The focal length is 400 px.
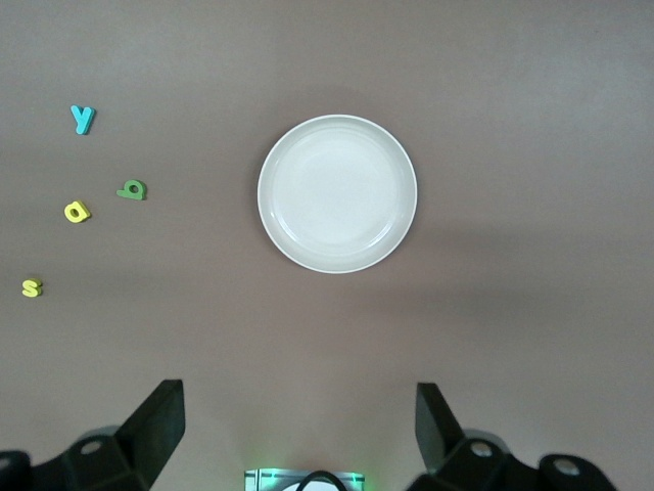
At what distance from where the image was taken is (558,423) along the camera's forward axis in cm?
62.1

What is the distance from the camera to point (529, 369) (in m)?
0.592

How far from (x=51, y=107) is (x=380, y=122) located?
40.2 centimetres

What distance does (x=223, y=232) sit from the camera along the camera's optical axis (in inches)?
20.66

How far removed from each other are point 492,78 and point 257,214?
0.337 metres

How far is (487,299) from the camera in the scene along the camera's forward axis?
55.9 centimetres

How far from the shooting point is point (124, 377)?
586 mm

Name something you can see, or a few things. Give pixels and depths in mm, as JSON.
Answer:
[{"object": "beige plate", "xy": [337, 193], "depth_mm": 508}]

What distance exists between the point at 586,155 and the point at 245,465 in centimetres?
67.7

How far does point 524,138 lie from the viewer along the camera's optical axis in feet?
1.634

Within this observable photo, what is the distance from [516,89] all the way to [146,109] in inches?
17.85

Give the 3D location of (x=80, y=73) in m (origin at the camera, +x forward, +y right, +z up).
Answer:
(0.466, -0.297, 0.207)

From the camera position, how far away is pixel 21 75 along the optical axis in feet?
1.527

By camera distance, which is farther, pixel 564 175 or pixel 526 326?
pixel 526 326

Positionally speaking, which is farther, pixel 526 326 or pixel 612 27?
pixel 526 326

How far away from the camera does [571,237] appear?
0.536 m

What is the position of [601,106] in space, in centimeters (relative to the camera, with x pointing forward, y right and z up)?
(48.9, 33.9, 17.5)
